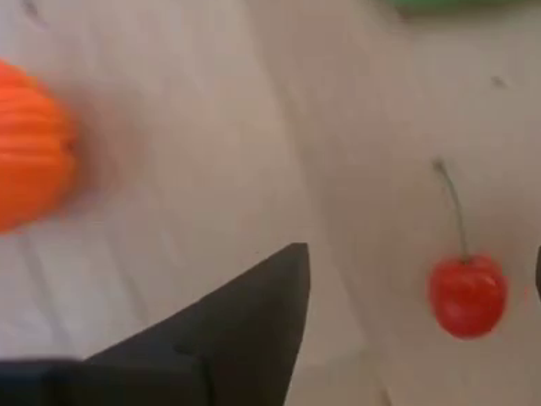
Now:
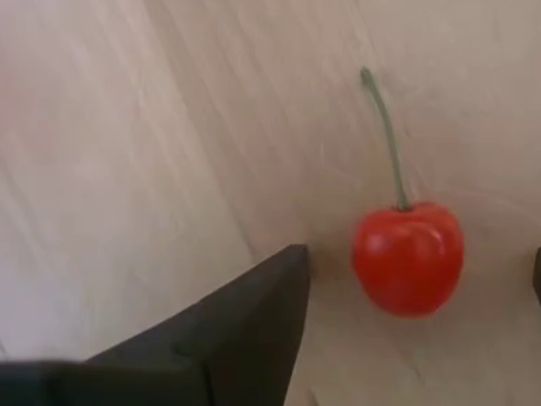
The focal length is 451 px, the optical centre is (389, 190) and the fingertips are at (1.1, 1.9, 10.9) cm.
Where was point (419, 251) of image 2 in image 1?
[477, 293]
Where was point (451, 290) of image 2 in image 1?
[498, 320]
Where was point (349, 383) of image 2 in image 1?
[413, 382]
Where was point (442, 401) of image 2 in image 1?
[482, 399]
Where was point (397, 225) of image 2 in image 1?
[461, 274]
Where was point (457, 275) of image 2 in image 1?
[502, 308]
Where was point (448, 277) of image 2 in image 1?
[497, 312]
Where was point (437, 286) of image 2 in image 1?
[489, 318]
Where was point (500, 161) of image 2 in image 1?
[531, 224]
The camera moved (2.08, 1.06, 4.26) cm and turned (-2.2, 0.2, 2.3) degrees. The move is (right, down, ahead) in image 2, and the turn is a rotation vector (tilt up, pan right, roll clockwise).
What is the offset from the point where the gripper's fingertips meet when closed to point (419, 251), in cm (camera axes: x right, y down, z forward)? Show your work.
Same point in image 1: (477, 293)
Lens distortion: small
Without the rotation = (477, 293) rotated by (2.2, -0.2, -2.3) degrees = (478, 271)
Shift in x = 478 − 419 = 59 px
Pixels from centre = 478 − 389 = 89 px
Depth = (focal length × move right − pixels from centre × move ahead) ÷ shift = (451 × 2.08 − 89 × 4.26) ÷ 59 = (938.08 − 379.14) ÷ 59 = 558.94 ÷ 59 = 9.5 cm
Right of the camera = (x − centre x) × depth ÷ focal length = (419 − 389) × 9.5 ÷ 451 = 0.6 cm
Down from the camera = (y − centre y) × depth ÷ focal length = (251 − 190) × 9.5 ÷ 451 = 1.3 cm
From the fingertips = (right, down, depth) − fingertips = (0.6, 1.3, 9.5) − (1.1, 1.9, 10.9) = (-0.5, -0.6, -1.4) cm
Between the fingers? maybe
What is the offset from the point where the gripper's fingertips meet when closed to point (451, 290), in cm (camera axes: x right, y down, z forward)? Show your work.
Same point in image 1: (498, 320)
Lens distortion: small
Without the rotation = (498, 320) rotated by (2.2, -0.2, -2.3) degrees = (500, 297)
Shift in x = 500 − 451 = 49 px
Pixels from centre = 500 − 389 = 111 px
Depth = (focal length × move right − pixels from centre × move ahead) ÷ shift = (451 × 2.08 − 111 × 4.26) ÷ 49 = (938.08 − 472.86) ÷ 49 = 465.22 ÷ 49 = 9.5 cm
Right of the camera = (x − centre x) × depth ÷ focal length = (451 − 389) × 9.5 ÷ 451 = 1.3 cm
Down from the camera = (y − centre y) × depth ÷ focal length = (290 − 190) × 9.5 ÷ 451 = 2.1 cm
From the fingertips = (right, down, depth) − fingertips = (1.3, 2.1, 9.5) − (1.1, 1.9, 10.9) = (0.2, 0.2, -1.4) cm
Between the fingers? yes
